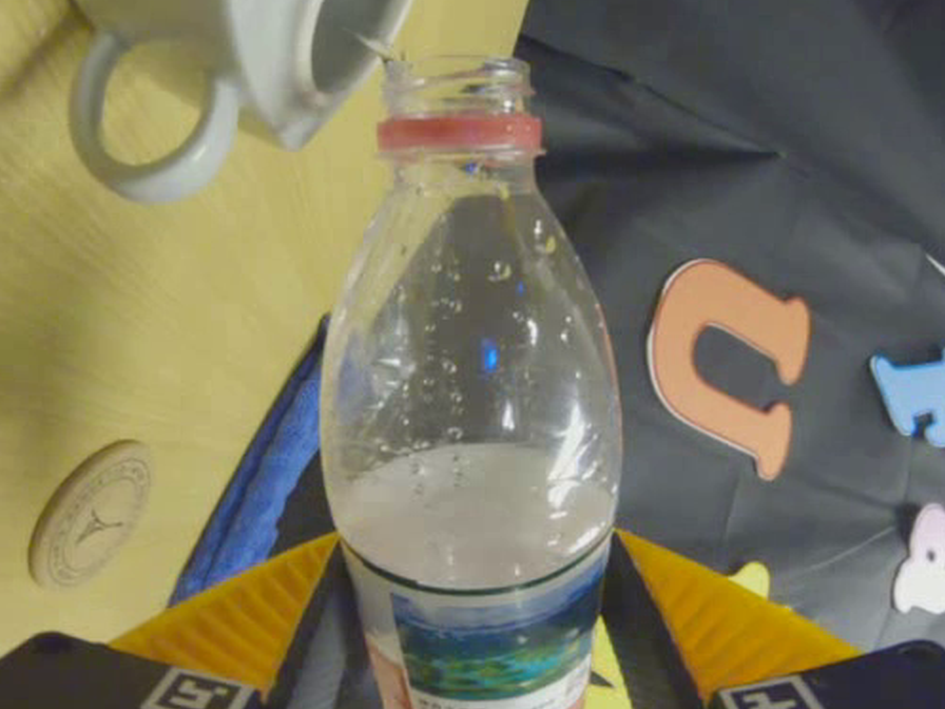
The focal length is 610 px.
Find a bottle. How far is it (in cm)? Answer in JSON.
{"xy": [472, 388], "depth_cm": 9.6}
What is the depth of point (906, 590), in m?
0.69
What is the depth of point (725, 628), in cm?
8.6
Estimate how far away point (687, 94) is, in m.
1.01
